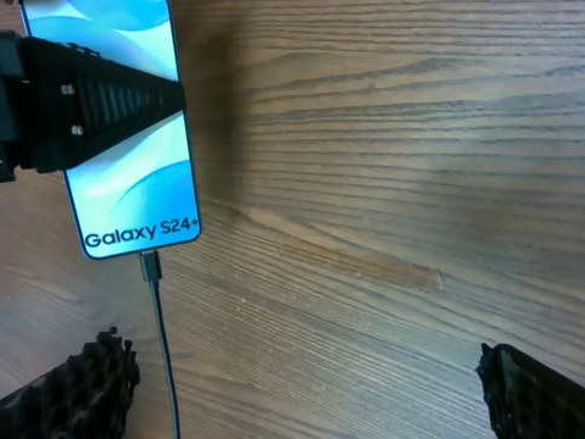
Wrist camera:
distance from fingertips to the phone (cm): 20.4
